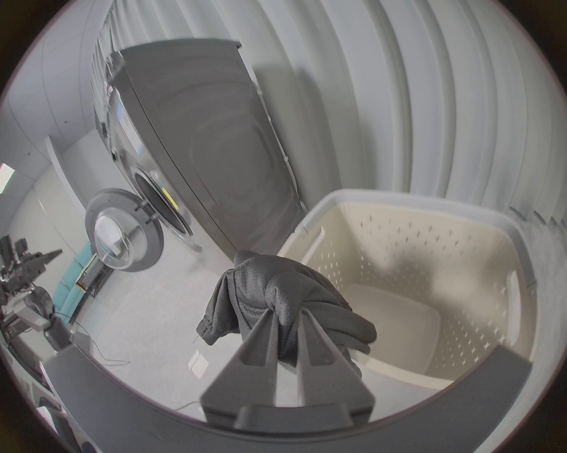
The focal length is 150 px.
Input: Estimate how far the surface at 200,299 lies from the surface at 214,143 in the physical scene. Measure in millimetres. Return JSON.
Output: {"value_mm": 742}
Input: Judge whether the surface at 172,195 lies more than 550 mm away from the camera. Return JSON.
Output: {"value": false}
Input: What distance is the surface at 270,199 from the camera at? Measure in millimetres. Return JSON.
Output: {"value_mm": 499}
Input: Of the surface at 260,281 and the surface at 274,181, which lies nearer to the camera? Return JSON.
Output: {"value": "surface at 260,281"}
Input: Between the surface at 214,143 and the surface at 200,299, what's closest to the camera? Return JSON.
Output: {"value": "surface at 214,143"}
Input: In this photo, does the surface at 191,270 lie less than 430 mm from the point the shot was taken from? Return JSON.
Output: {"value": false}
